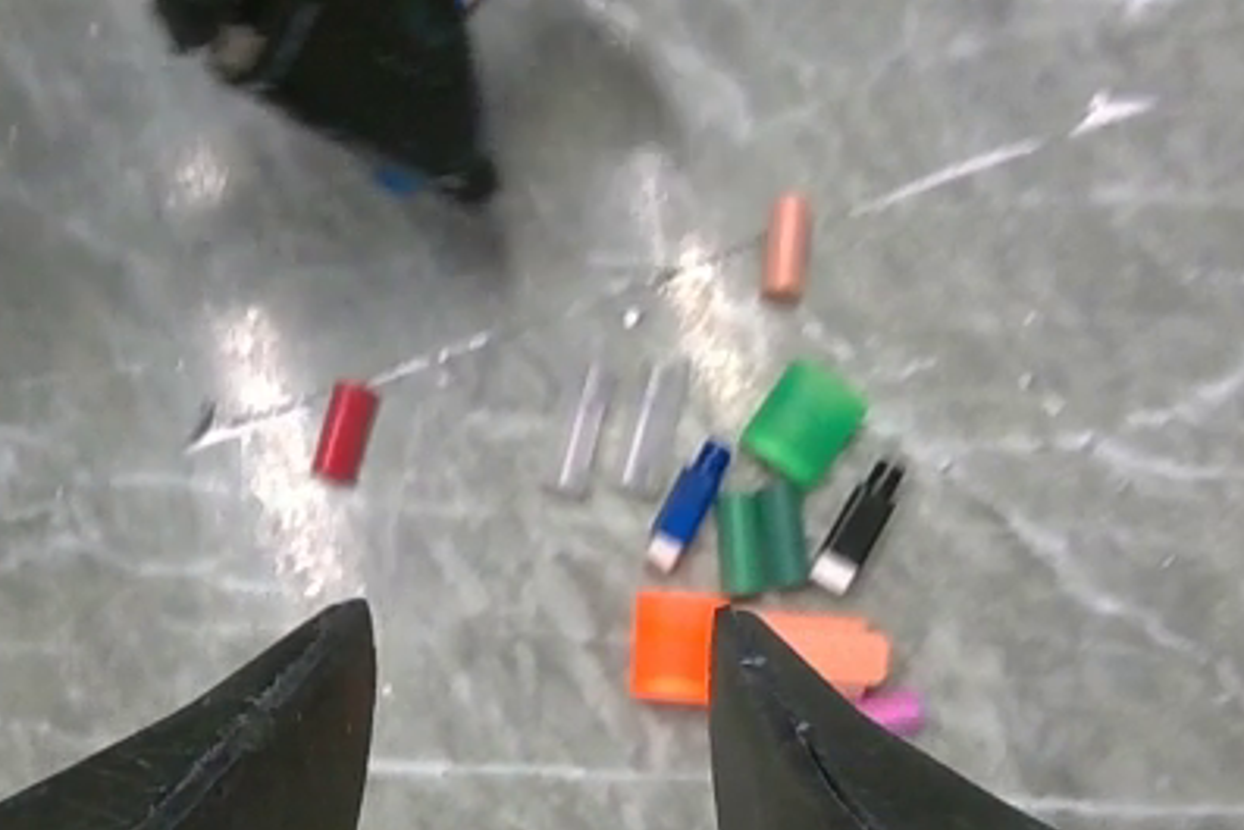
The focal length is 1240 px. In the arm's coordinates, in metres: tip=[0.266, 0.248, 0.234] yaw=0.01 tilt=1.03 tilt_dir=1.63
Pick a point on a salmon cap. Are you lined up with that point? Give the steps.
Salmon cap: at (784, 245)
Spot straight below the gripper: (628, 664)
Error right in the image: about 0.048 m
Error up in the image: about 0.126 m
Image right, in the arm's axes = (cos(yaw), sin(yaw)) = (cos(0.01), sin(0.01)) = (1.000, 0.010)
Image up, in the arm's axes = (-sin(yaw), cos(yaw)) = (-0.010, 1.000)
Move = error right * image right + error up * image up = 0.048 * (1.000, 0.010) + 0.126 * (-0.010, 1.000) = (0.047, 0.126) m
New position = tip + move = (0.266, 0.248) + (0.047, 0.126) = (0.313, 0.374) m
Distance to move = sqrt(0.047^2 + 0.126^2) = 0.134 m
Lined up (within 0.02 m)? 0.134 >= 0.02, so no
